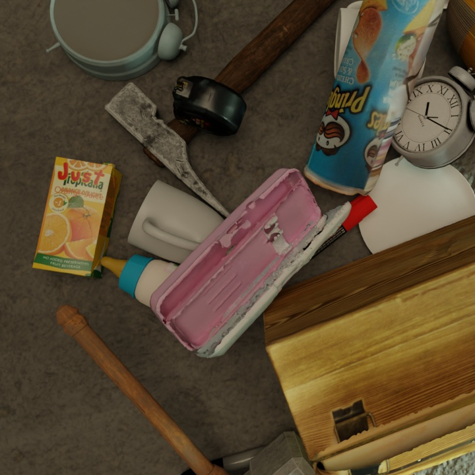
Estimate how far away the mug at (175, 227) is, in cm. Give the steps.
Edges: (149, 189), (221, 224)
True size ≈ 7.9 cm
Size in the image = sqrt((221 - 149)^2 + (224 - 189)^2) = 80 px
Focal length ≈ 610 px
Distance from the camera = focal length * true size / size in the image = 610 * 7.9 / 80 = 60.2 cm
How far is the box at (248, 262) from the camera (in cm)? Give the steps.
Edges: (311, 191), (174, 336)
True size ≈ 18.8 cm
Size in the image = sqrt((311 - 174)^2 + (336 - 191)^2) = 199 px
Distance from the camera = focal length * true size / size in the image = 610 * 18.8 / 199 = 57.6 cm
